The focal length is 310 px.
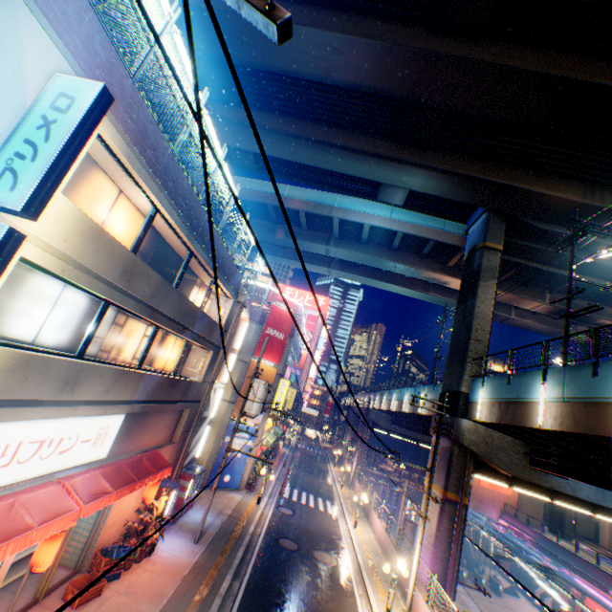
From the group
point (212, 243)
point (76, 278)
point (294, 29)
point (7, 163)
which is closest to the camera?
point (212, 243)

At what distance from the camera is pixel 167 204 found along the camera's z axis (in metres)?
9.02

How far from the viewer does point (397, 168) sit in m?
21.6

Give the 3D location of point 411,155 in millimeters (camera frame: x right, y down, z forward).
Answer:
(7214, -10282, 20891)

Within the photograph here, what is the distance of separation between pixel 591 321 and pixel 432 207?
20.6 metres

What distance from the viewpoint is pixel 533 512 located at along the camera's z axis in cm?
4650

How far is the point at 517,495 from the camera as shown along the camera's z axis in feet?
155

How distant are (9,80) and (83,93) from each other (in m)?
0.92

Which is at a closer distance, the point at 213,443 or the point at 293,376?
the point at 213,443

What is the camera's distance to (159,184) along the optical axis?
8414 mm

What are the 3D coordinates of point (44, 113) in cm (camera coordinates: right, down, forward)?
(-420, -309, 491)

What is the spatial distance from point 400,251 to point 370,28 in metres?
19.9

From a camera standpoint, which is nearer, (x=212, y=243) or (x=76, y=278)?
(x=212, y=243)

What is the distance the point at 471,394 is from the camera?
62.3ft

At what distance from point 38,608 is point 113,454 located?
3954 millimetres

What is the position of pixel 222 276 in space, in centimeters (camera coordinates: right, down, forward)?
(-396, -138, 1448)

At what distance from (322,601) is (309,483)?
18.6m

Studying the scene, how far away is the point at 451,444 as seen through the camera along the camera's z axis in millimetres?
18469

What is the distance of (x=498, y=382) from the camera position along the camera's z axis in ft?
54.3

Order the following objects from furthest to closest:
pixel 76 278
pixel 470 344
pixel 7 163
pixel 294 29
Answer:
pixel 470 344
pixel 294 29
pixel 76 278
pixel 7 163

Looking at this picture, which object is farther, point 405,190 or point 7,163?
point 405,190

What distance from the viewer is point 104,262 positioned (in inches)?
289

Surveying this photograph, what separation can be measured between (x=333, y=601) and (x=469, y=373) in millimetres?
14273
